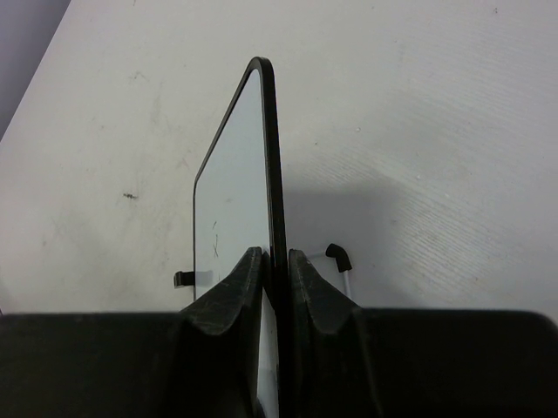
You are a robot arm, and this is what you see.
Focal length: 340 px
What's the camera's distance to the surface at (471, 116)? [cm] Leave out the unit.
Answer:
24.6
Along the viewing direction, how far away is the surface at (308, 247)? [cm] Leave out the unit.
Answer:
29.0
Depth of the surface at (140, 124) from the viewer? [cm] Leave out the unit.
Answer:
43.3
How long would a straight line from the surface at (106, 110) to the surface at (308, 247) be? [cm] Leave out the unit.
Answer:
36.6
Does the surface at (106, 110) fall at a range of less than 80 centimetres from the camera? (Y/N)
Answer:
Y
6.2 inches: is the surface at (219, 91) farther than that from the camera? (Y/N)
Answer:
Y
